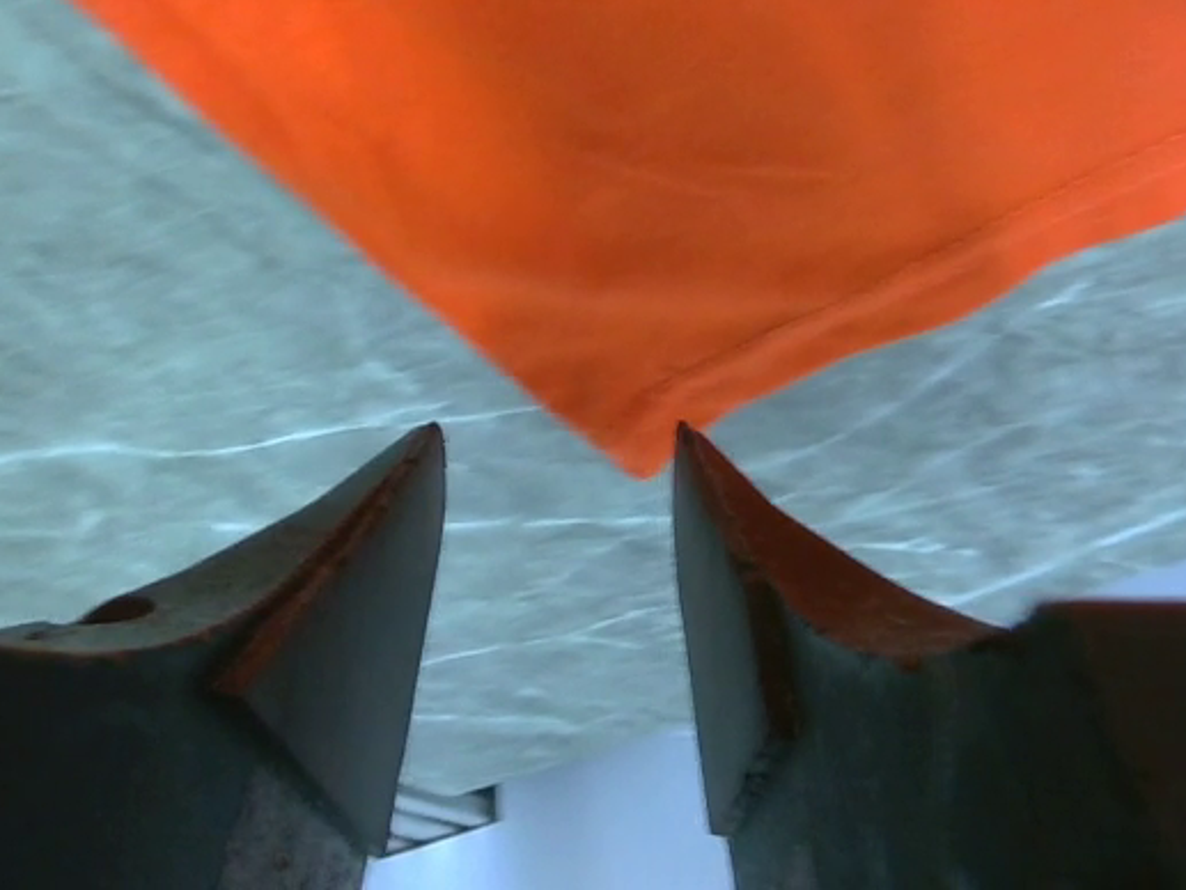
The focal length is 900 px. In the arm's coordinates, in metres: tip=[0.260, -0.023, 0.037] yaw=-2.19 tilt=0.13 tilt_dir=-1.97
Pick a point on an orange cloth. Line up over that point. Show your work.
Orange cloth: at (703, 88)
Going straight down, the gripper lands at: (539, 322)
Offset right in the image: about 0.027 m
Offset up in the image: about 0.047 m
Image right, in the arm's axes = (cos(yaw), sin(yaw)) = (cos(-2.19), sin(-2.19)) = (-0.580, -0.814)
Image up, in the arm's axes = (-sin(yaw), cos(yaw)) = (0.814, -0.580)
Move = offset right * image right + offset up * image up = 0.027 * (-0.580, -0.814) + 0.047 * (0.814, -0.580) = (0.023, -0.049) m
Goal = tip + move = (0.260, -0.023) + (0.023, -0.049) = (0.283, -0.072) m
Distance to move = sqrt(0.023^2 + (-0.049)^2) = 0.054 m
Lined up to begin with (within 0.02 m)? 0.054 >= 0.02, so no
